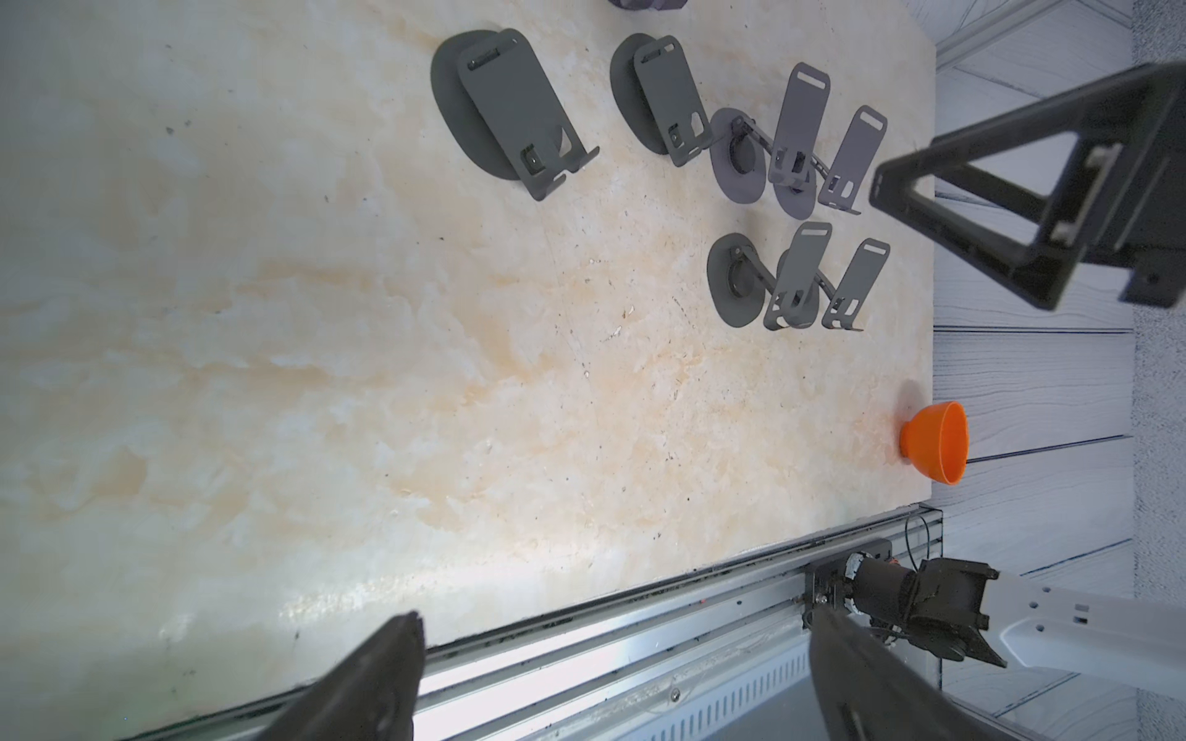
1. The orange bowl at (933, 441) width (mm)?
Looks like 94 millimeters.
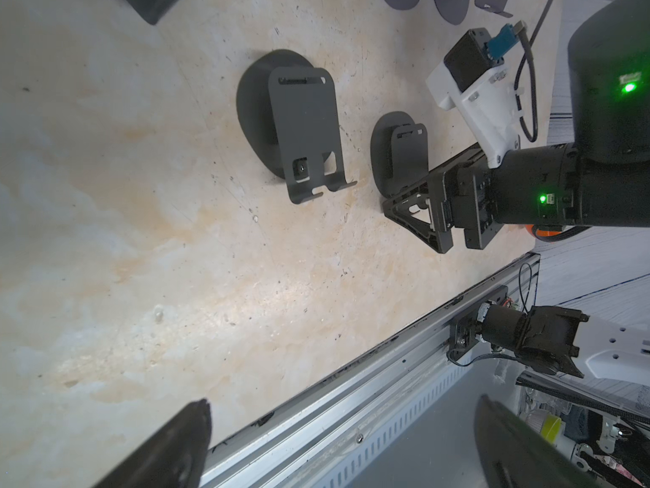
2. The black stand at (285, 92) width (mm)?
Looks like 71 millimeters.
